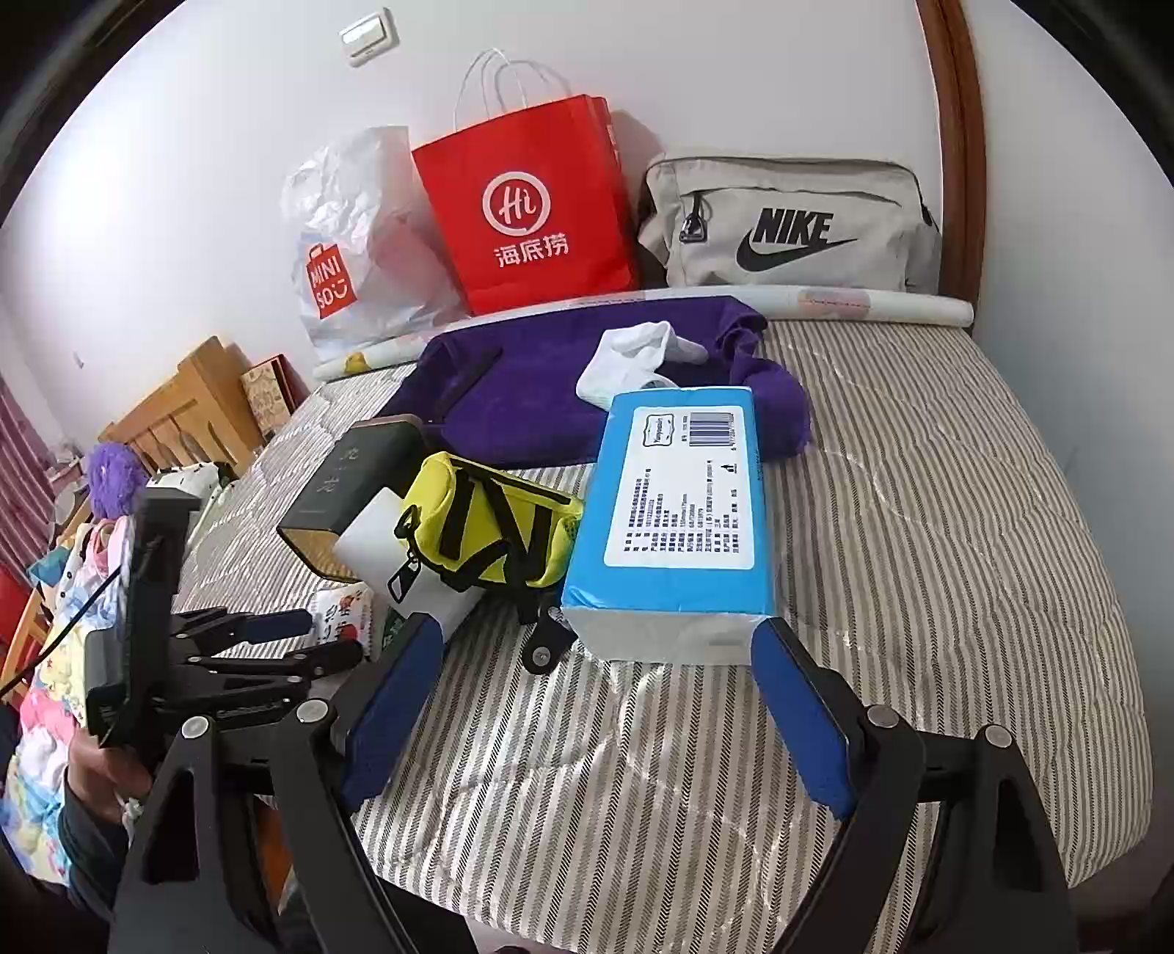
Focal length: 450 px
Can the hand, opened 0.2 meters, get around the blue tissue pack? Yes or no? yes
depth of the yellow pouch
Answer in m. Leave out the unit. 0.23
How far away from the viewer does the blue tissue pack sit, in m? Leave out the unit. 0.18
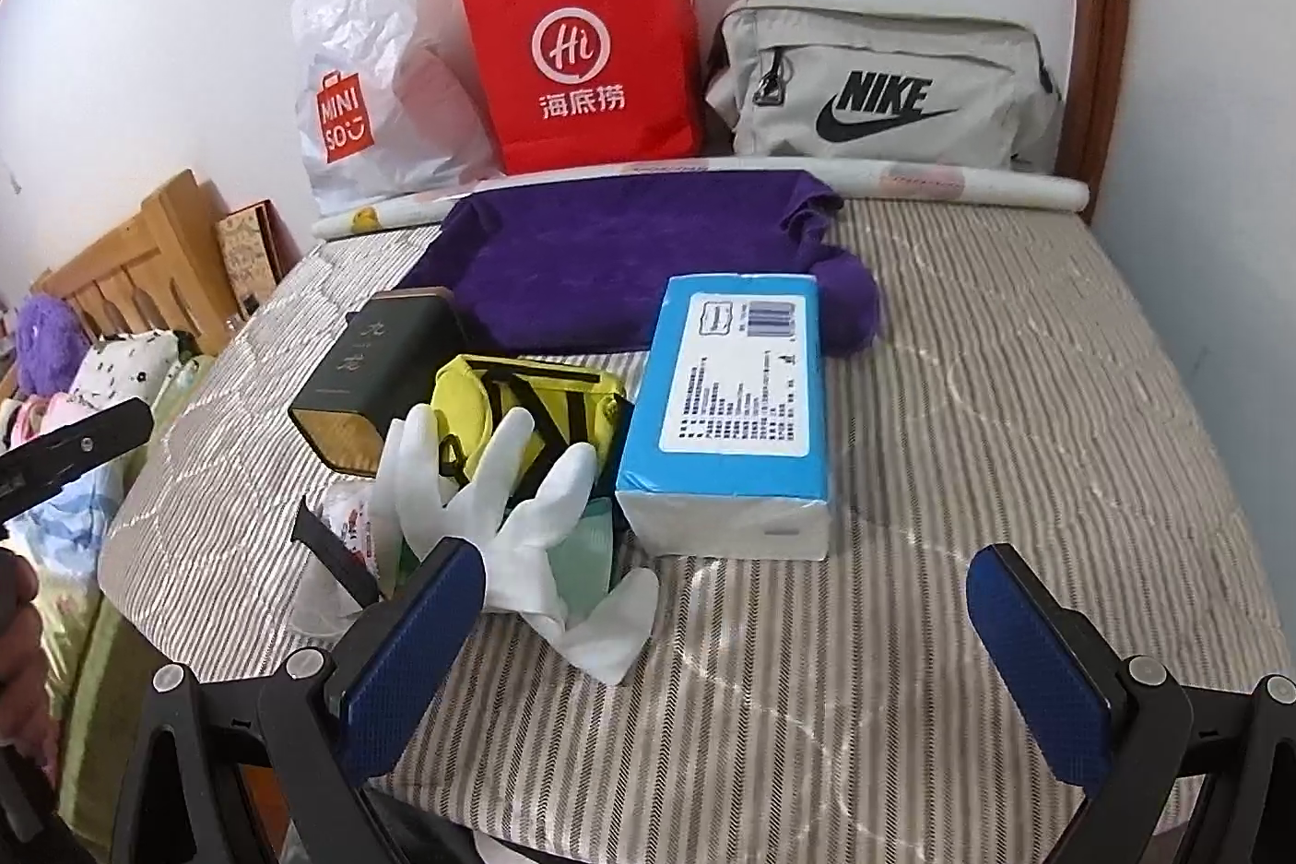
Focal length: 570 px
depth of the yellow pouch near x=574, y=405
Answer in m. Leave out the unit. 0.29
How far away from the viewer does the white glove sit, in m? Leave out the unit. 0.22
